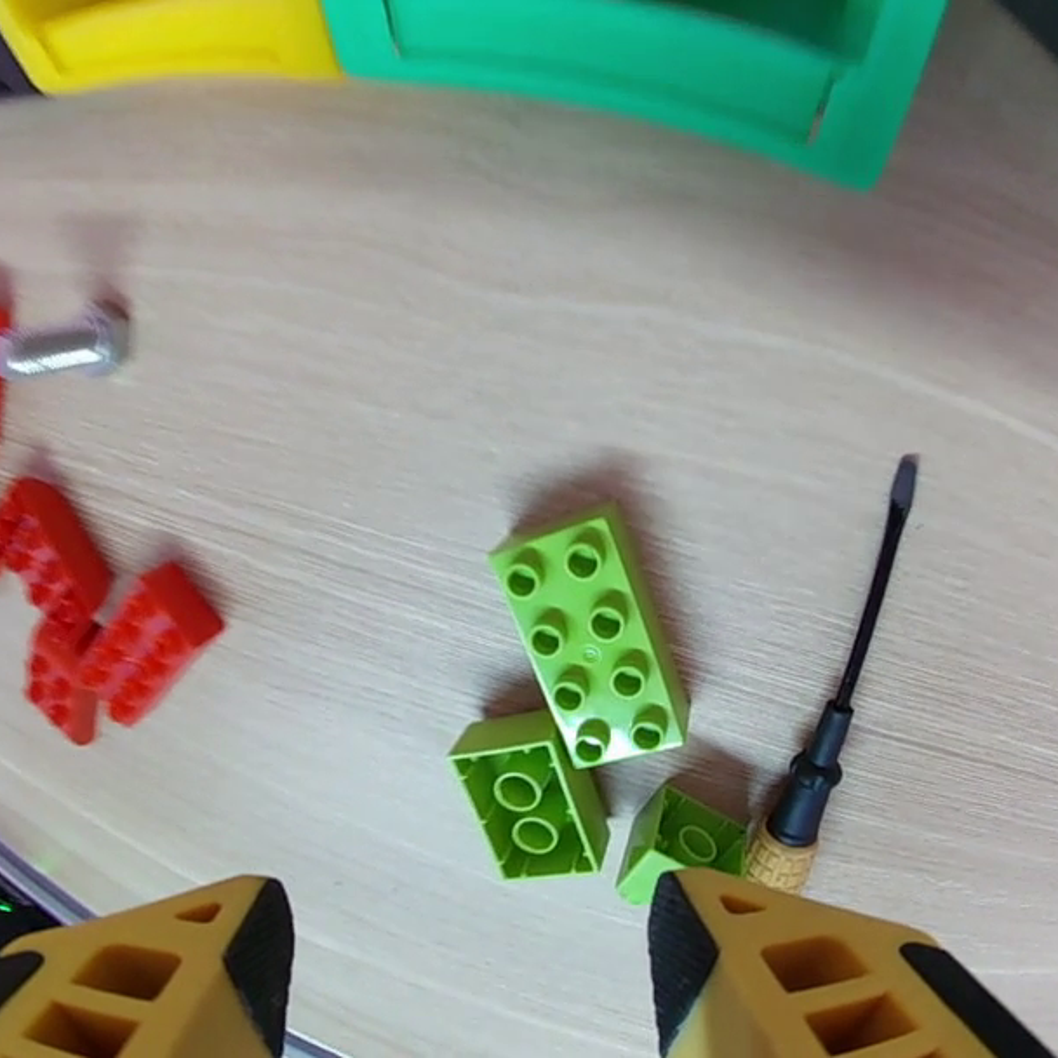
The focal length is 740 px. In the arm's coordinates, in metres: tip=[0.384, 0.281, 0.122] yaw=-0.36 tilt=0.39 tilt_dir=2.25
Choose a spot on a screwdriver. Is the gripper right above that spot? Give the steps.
Screwdriver: at (808, 787)
Going straight down, the gripper lands at: (603, 645)
Gap right in the picture: about 0.060 m
Gap up in the picture: about -0.039 m
Picture right, in the arm's axes = (cos(yaw), sin(yaw)) = (cos(-0.36), sin(-0.36)) = (0.936, -0.352)
Picture up, in the arm's axes = (-sin(yaw), cos(yaw)) = (0.352, 0.936)
Move = gap right * picture right + gap up * picture up = 0.060 * (0.936, -0.352) + (-0.039) * (0.352, 0.936) = (0.042, -0.058) m
Goal = tip + move = (0.384, 0.281) + (0.042, -0.058) = (0.426, 0.223) m
Distance to move = sqrt(0.042^2 + (-0.058)^2) = 0.072 m
Lined up (within 0.02 m)? 0.072 >= 0.02, so no
